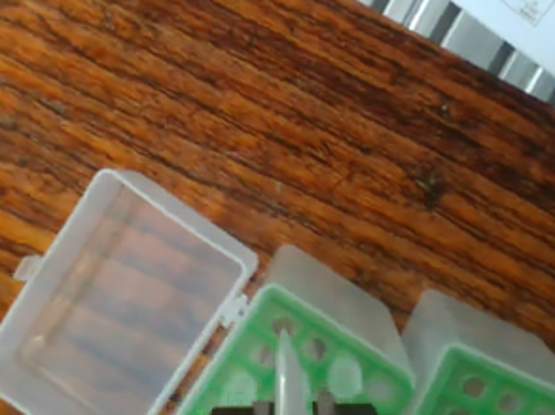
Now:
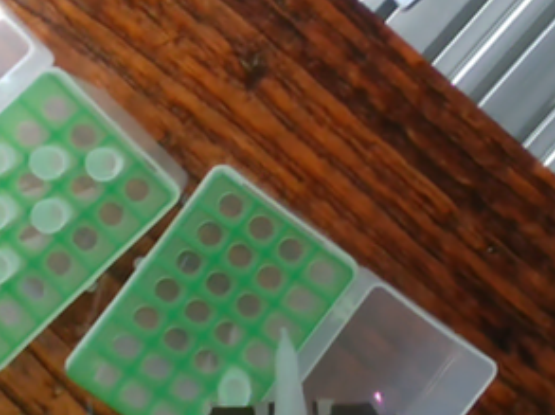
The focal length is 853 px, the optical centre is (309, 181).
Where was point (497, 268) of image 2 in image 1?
out of view
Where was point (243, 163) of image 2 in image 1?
[440, 283]
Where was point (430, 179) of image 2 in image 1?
out of view
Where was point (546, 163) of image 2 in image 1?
out of view
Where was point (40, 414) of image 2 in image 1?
out of view
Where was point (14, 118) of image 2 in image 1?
[247, 348]
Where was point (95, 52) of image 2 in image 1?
[273, 206]
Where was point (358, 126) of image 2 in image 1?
[552, 221]
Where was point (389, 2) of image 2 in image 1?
out of view
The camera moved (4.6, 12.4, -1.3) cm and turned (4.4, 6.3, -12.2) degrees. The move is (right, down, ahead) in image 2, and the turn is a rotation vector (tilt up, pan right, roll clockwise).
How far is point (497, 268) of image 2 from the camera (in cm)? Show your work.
Same point in image 1: out of view, so can't triangulate
Depth ≈ 55.3 cm
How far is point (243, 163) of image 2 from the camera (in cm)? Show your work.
Same point in image 1: (440, 283)
Lens distortion: small
With the camera's turn undone = (440, 283) rotated by (-4.4, -6.3, 12.2) degrees = (315, 364)
Disparity in y = 364 − 163 = 201 px
Pixels from centre = 364 − 181 = 183 px
Depth = (focal length × move down − pixels from centre × move ahead) ÷ disparity = (853 × 12.4 − 183 × (-1.3)) ÷ 201 = (10577.2 − (-237.9)) ÷ 201 = 10815.1 ÷ 201 = 53.8 cm
